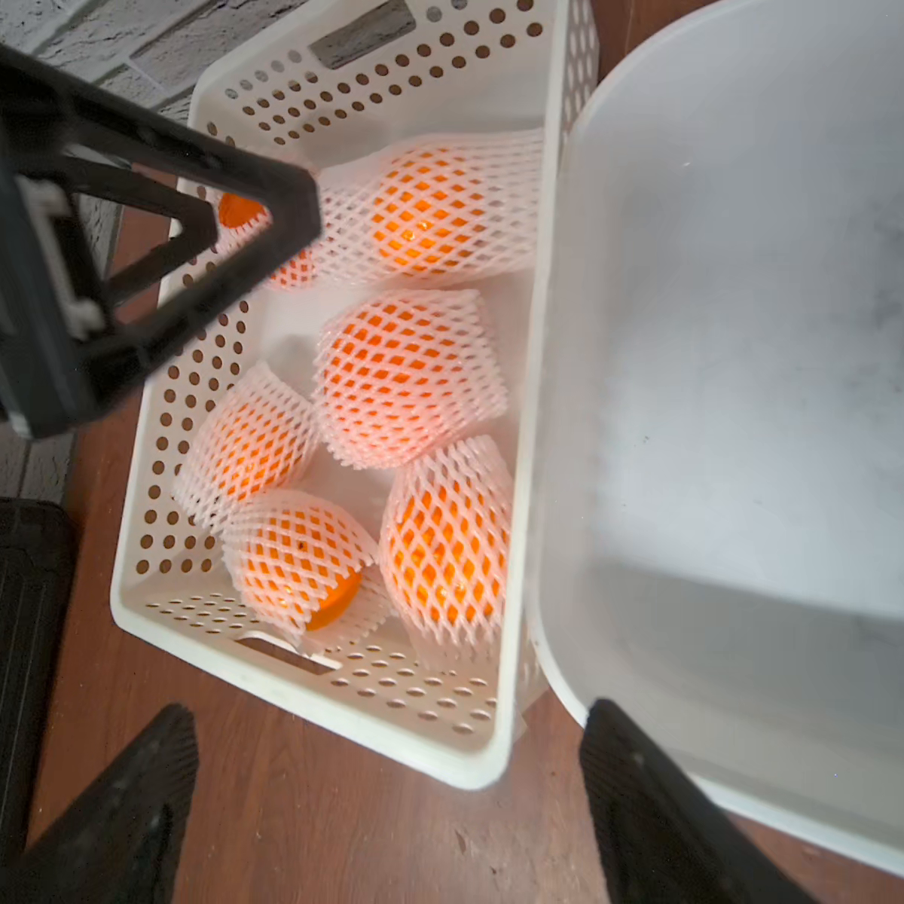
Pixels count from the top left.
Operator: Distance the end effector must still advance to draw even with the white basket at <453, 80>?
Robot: 0.301 m more.
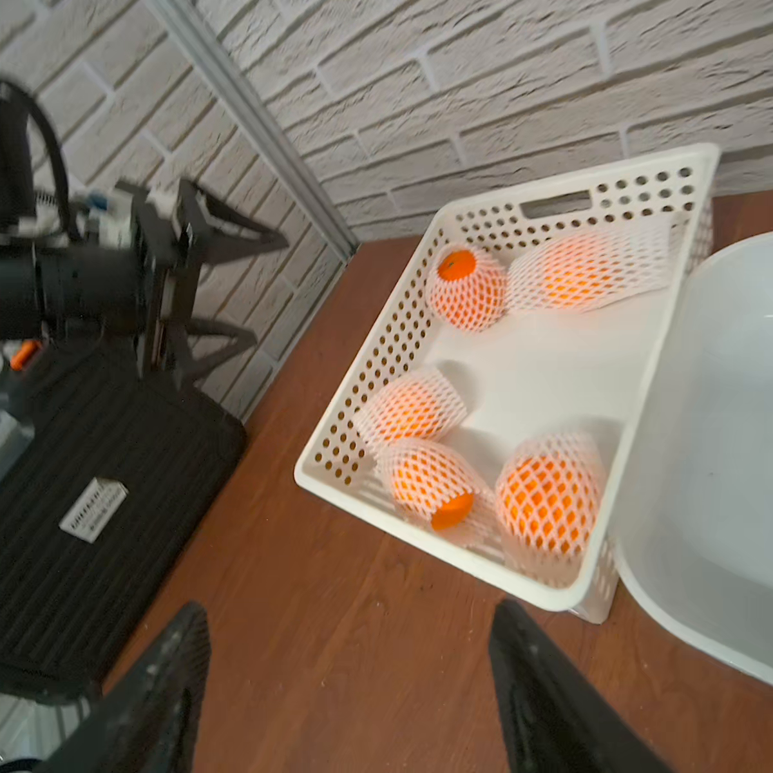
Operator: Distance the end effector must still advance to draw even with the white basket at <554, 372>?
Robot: 0.285 m more.
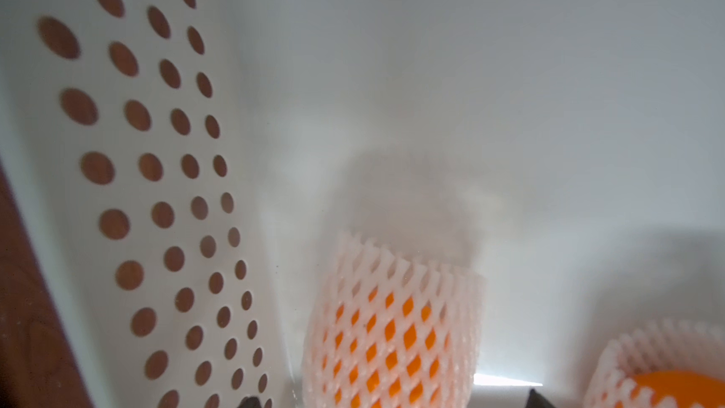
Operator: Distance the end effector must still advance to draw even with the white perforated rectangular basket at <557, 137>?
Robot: 0.067 m more.
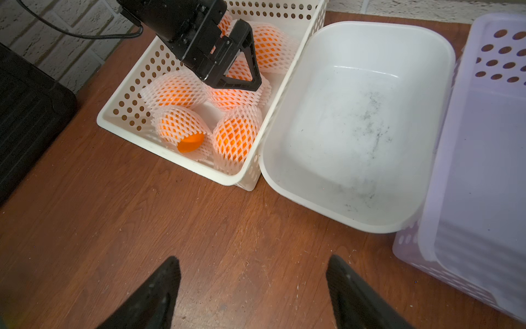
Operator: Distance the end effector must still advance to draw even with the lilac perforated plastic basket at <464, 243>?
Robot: 0.075 m more.
